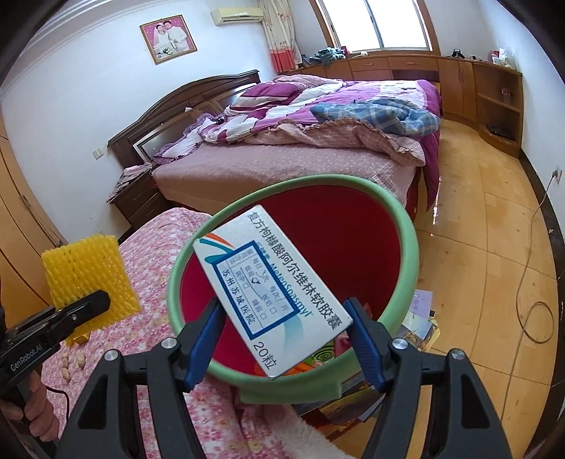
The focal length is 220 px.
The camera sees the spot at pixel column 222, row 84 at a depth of 2040 mm.
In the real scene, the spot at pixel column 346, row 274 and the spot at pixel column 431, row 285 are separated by 550 mm, point to point.
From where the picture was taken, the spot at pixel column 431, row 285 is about 661 mm away.
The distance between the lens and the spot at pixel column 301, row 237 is 333 mm.
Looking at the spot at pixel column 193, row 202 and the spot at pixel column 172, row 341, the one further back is the spot at pixel column 193, row 202.
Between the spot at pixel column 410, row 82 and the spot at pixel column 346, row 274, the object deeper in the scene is the spot at pixel column 410, row 82.
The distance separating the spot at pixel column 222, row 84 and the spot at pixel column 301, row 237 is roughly 2706 mm.
